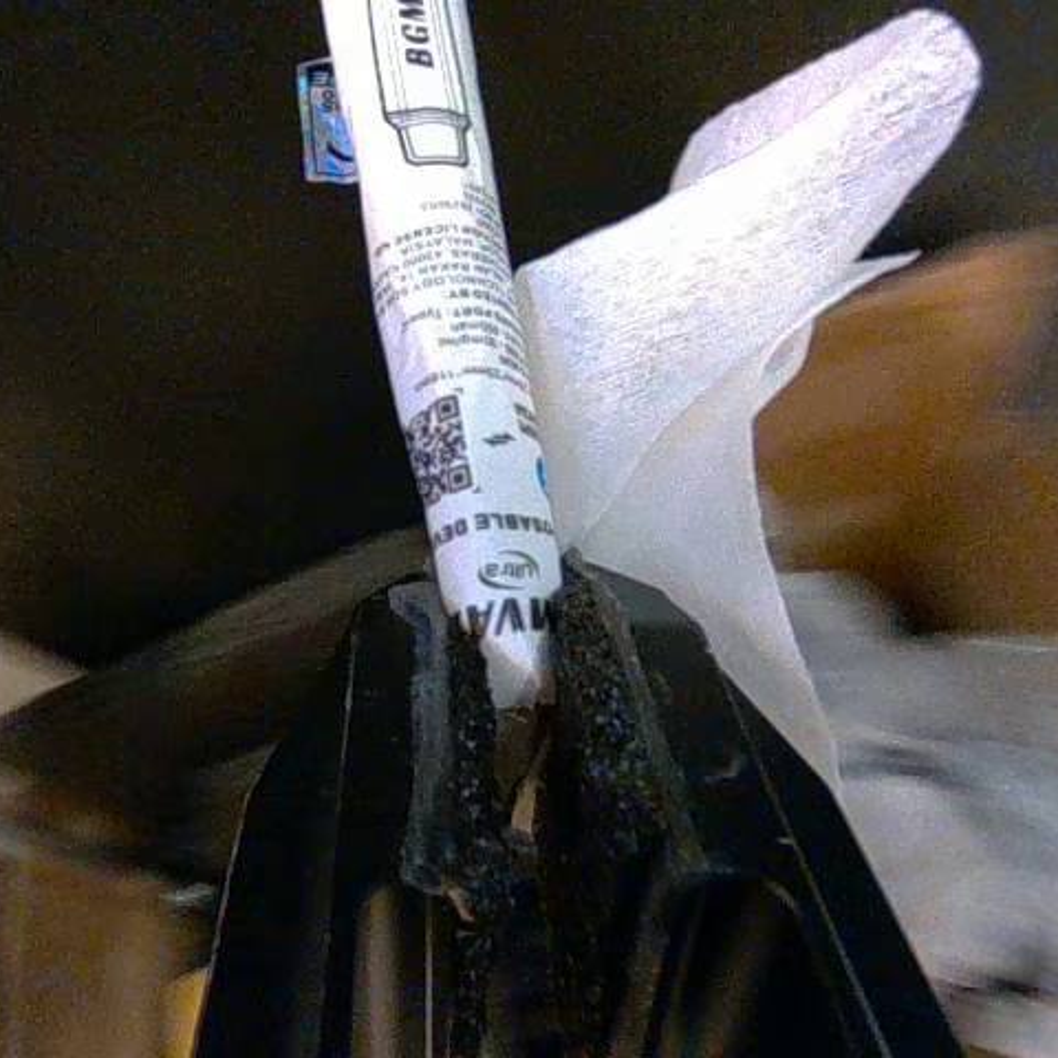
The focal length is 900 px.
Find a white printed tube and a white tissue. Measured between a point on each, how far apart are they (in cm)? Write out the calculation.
White printed tube: at (402, 54), depth ≈ 11.0 cm
White tissue: at (666, 320), depth ≈ 11.4 cm
Offset across the image ≈ 4.7 cm
Depth offset = 11.4 - 11.0 = 0.4 cm
Distance = √(offset across the image² + depth offset²) = √(4.7² + 0.4²) = 4.7 cm
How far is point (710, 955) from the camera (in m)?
0.061
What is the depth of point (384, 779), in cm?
6.6
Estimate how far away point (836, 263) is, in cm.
11.2
